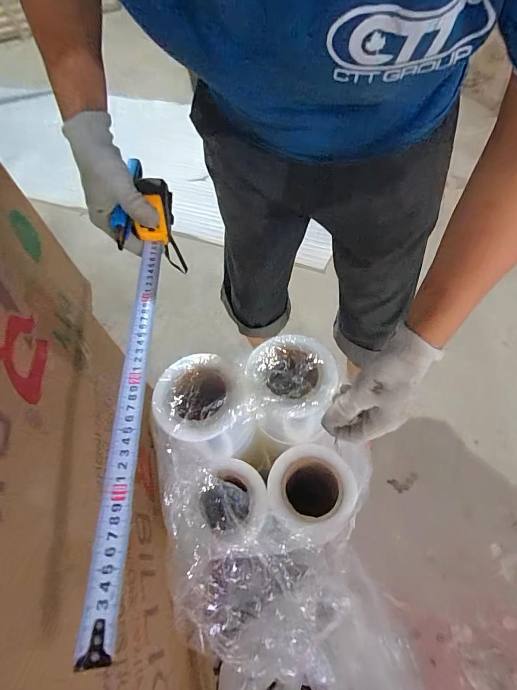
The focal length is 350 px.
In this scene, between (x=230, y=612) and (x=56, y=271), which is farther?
(x=56, y=271)

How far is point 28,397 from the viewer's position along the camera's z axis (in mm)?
299

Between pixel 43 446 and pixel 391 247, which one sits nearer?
pixel 43 446

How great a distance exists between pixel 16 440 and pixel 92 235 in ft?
3.290

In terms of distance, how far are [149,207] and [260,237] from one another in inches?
10.63

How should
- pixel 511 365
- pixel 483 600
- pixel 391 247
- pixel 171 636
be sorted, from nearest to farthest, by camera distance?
pixel 171 636, pixel 391 247, pixel 483 600, pixel 511 365

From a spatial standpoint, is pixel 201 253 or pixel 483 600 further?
pixel 201 253

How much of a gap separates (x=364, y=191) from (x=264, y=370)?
305 millimetres

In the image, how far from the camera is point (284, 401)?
45.7cm

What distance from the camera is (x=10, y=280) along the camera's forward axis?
12.54 inches

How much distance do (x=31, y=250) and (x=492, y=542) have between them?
1041 millimetres

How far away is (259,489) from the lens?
508 mm

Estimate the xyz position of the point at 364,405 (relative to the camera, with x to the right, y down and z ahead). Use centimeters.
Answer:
(10.4, 5.9, 34.3)

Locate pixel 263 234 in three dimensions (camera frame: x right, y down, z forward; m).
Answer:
(0.008, -0.194, 0.615)

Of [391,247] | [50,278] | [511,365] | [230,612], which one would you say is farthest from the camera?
[511,365]

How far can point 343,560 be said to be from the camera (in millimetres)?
609

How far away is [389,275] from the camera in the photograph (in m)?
0.589

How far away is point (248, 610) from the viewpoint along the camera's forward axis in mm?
362

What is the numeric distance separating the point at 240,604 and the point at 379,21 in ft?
1.578

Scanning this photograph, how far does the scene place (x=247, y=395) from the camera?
1.537ft

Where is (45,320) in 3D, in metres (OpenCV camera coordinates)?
(-0.218, -0.025, 0.359)

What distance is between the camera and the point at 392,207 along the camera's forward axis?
20.52 inches

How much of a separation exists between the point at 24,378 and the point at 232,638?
1.028ft
